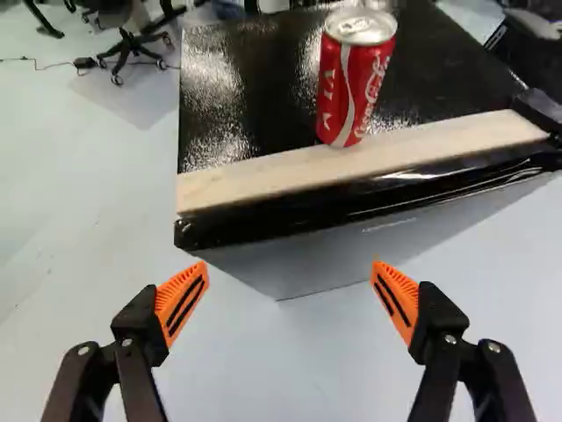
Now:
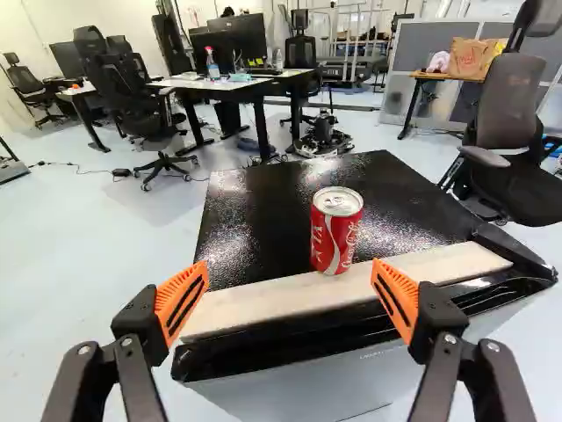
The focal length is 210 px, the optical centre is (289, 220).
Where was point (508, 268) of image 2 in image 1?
[543, 140]
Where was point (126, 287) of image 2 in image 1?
[127, 191]
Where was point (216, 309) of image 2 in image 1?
[212, 184]
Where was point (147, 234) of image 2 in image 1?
[132, 137]
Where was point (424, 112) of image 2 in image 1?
out of view
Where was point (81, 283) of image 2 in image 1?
[81, 190]
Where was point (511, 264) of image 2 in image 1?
[547, 135]
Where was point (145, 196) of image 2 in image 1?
[118, 92]
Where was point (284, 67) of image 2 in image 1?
out of view
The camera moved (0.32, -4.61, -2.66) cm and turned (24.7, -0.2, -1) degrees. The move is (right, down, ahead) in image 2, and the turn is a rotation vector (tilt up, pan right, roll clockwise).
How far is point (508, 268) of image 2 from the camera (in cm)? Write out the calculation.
Same point in image 1: (543, 140)
Lens distortion: too large to triangulate
Depth ≈ 27.4 cm
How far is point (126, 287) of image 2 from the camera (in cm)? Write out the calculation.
Same point in image 1: (127, 191)
Lens distortion: small
Corrected for the turn = (127, 191) rotated by (-24.7, 0.2, 1) degrees = (123, 281)
Parallax in y = 281 − 287 = -6 px, too small to triangulate
Depth ≈ 120.0 cm
